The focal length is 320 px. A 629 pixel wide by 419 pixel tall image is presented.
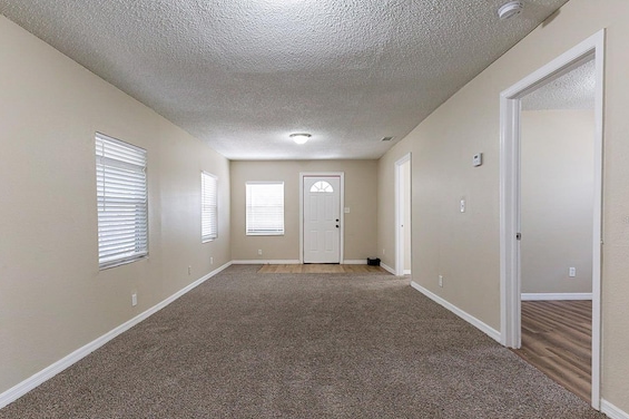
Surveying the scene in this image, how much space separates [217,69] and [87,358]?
8.50 ft

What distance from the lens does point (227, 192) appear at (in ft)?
23.3

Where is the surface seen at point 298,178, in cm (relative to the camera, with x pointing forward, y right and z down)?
(741, -37, -70)

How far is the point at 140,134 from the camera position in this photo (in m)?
3.51

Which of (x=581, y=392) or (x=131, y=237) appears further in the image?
(x=131, y=237)

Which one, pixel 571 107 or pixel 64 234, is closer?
pixel 64 234

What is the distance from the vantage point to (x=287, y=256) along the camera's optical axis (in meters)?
7.41

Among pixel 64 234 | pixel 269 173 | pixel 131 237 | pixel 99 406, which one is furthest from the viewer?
pixel 269 173

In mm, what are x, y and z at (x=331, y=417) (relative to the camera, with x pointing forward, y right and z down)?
(1695, 88, 1122)

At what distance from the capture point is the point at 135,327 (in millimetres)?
3148

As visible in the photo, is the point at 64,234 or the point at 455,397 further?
the point at 64,234

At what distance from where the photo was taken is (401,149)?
5.68 meters

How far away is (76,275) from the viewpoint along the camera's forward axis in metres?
2.47

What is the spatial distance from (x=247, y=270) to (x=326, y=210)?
7.47 feet

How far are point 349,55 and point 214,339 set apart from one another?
2673mm

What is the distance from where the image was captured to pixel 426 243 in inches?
174

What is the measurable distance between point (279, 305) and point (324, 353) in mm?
1479

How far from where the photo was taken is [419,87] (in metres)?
3.31

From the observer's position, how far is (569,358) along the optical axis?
8.04ft

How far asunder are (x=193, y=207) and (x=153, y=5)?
341 centimetres

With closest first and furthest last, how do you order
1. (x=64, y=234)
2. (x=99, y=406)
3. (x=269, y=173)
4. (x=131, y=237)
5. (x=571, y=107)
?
1. (x=99, y=406)
2. (x=64, y=234)
3. (x=131, y=237)
4. (x=571, y=107)
5. (x=269, y=173)

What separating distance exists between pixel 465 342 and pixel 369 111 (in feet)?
8.99

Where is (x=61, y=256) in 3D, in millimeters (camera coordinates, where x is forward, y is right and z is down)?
(2334, -1898, 357)
